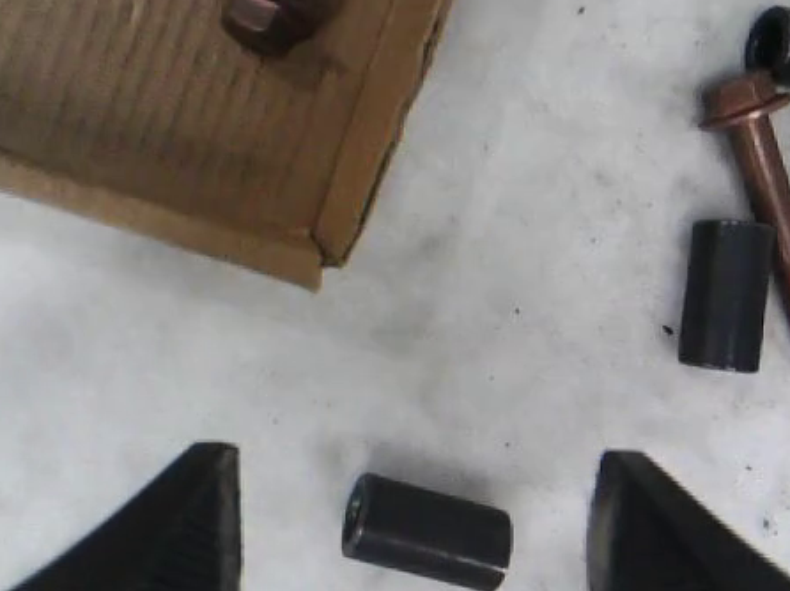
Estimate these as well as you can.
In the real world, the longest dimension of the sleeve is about 1.4 in.
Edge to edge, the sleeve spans 0.7 in.
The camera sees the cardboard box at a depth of 6.8 in.
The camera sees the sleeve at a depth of 7.0 in.
